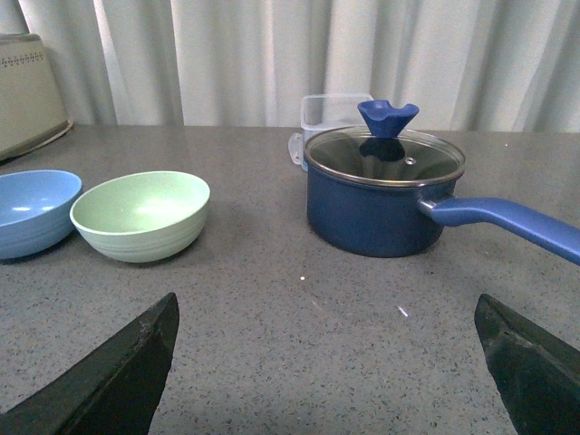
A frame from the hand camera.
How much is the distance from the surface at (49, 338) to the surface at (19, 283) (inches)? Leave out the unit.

3.7

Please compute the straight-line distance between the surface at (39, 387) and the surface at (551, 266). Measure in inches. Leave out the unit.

18.2

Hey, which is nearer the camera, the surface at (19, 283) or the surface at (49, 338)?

surface at (49, 338)

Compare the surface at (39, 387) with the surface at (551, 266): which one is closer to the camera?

surface at (39, 387)

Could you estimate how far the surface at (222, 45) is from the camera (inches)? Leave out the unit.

28.4

